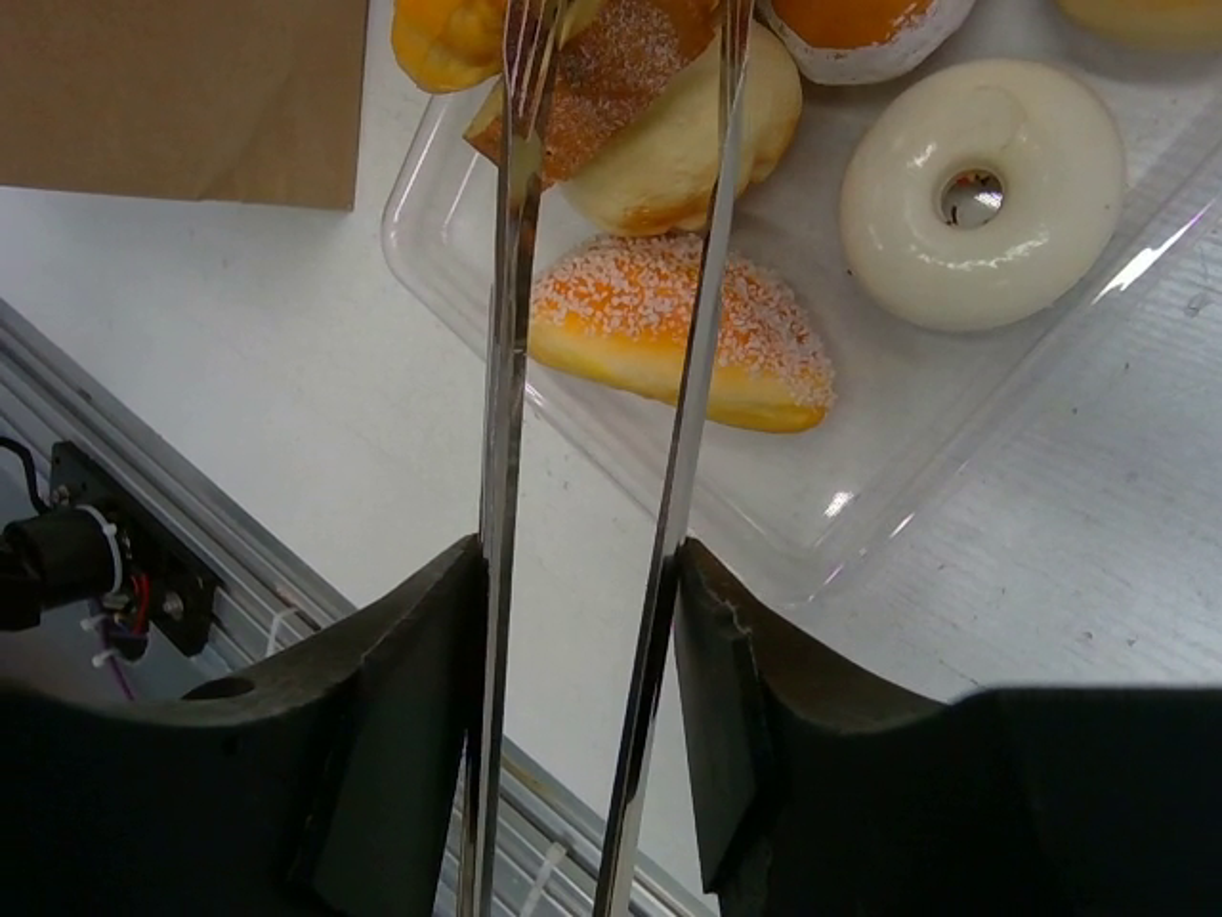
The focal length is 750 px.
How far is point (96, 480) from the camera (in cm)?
53.3
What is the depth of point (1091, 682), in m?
0.23
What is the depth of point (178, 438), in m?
0.48
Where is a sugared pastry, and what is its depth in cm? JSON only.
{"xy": [613, 304], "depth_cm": 22.1}
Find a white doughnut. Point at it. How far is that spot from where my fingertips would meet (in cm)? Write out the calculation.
Where the fingertips would meet: pixel (579, 553), depth ≈ 14.9 cm
White doughnut: pixel (1020, 123), depth ≈ 18.4 cm
Ahead = object depth − fingertip depth = 18.4 − 14.9 = 3.5 cm
Right of the fingertips ≈ 10.8 cm
Down from the fingertips ≈ -10.3 cm
Distance = √(ahead² + right² + down²) = √(3.5² + 10.8² + (-10.3)²) = 15.3 cm
